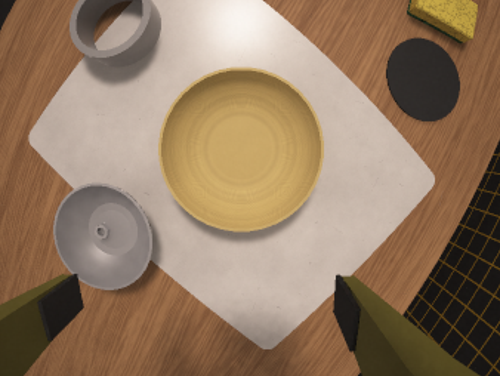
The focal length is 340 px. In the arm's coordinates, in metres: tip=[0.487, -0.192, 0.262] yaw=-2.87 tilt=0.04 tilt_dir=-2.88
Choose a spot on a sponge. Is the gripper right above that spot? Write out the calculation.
Sponge: pixel (443, 9)
Spot straight below the gripper: (228, 194)
Offset right in the image ≈ 0.253 m
Offset up in the image ≈ 0.225 m
Image right, in the arm's axes = (cos(yaw), sin(yaw)) = (cos(-2.87), sin(-2.87)) = (-0.963, -0.268)
Image up, in the arm's axes = (-sin(yaw), cos(yaw)) = (0.268, -0.963)
Move = offset right × image right + offset up × image up = 0.253 × (-0.963, -0.268) + 0.225 × (0.268, -0.963) = (-0.183, -0.284) m
Target = tip + move = (0.487, -0.192) + (-0.183, -0.284) = (0.304, -0.476) m
Distance to move = √((-0.183)² + (-0.284)²) = 0.338 m
Lined up (within 0.02 m)? 0.338 ≥ 0.02, so no
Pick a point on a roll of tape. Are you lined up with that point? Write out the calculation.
Roll of tape: pixel (95, 11)
Spot straight below the gripper: (228, 194)
Offset right in the image ≈ -0.150 m
Offset up in the image ≈ 0.219 m
Image right, in the arm's axes = (cos(yaw), sin(yaw)) = (cos(-2.87), sin(-2.87)) = (-0.963, -0.268)
Image up, in the arm's axes = (-sin(yaw), cos(yaw)) = (0.268, -0.963)
Move = offset right × image right + offset up × image up = -0.150 × (-0.963, -0.268) + 0.219 × (0.268, -0.963) = (0.203, -0.171) m
Target = tip + move = (0.487, -0.192) + (0.203, -0.171) = (0.690, -0.363) m
Distance to move = √(0.203² + (-0.171)²) = 0.265 m
Lined up (within 0.02 m)? 0.265 ≥ 0.02, so no
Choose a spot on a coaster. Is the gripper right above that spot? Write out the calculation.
Coaster: pixel (423, 79)
Spot straight below the gripper: (228, 194)
Offset right in the image ≈ 0.231 m
Offset up in the image ≈ 0.138 m
Image right, in the arm's axes = (cos(yaw), sin(yaw)) = (cos(-2.87), sin(-2.87)) = (-0.963, -0.268)
Image up, in the arm's axes = (-sin(yaw), cos(yaw)) = (0.268, -0.963)
Move = offset right × image right + offset up × image up = 0.231 × (-0.963, -0.268) + 0.138 × (0.268, -0.963) = (-0.185, -0.195) m
Target = tip + move = (0.487, -0.192) + (-0.185, -0.195) = (0.302, -0.387) m
Distance to move = √((-0.185)² + (-0.195)²) = 0.269 m
Lined up (within 0.02 m)? 0.269 ≥ 0.02, so no
